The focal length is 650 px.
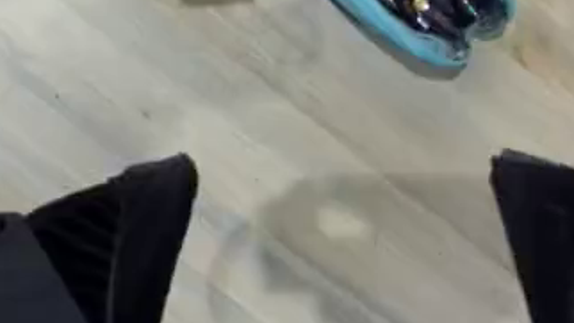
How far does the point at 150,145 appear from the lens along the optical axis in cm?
51.1

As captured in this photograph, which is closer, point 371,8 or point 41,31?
point 371,8

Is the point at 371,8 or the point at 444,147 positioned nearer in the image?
the point at 371,8

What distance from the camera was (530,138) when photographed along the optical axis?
503 millimetres

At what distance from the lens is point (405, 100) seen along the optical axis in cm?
50.5

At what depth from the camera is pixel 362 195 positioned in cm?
50.8

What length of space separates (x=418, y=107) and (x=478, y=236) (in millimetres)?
112

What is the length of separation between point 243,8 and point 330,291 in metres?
0.231

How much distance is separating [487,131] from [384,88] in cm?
8.9

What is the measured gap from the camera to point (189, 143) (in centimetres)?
51.0

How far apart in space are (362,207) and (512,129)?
13.4cm

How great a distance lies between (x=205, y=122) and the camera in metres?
0.509

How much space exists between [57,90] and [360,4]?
9.47 inches

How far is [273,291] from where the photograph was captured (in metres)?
0.511

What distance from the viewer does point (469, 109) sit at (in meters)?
0.504

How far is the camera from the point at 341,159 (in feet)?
1.664

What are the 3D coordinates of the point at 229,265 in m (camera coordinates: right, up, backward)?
(-0.044, -0.079, -0.511)

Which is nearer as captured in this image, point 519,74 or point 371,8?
point 371,8

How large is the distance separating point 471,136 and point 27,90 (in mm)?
344

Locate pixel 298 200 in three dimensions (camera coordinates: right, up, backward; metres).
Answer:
(0.010, -0.030, -0.509)

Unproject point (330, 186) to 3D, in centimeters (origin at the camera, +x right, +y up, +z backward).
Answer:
(3.5, -1.9, -50.8)
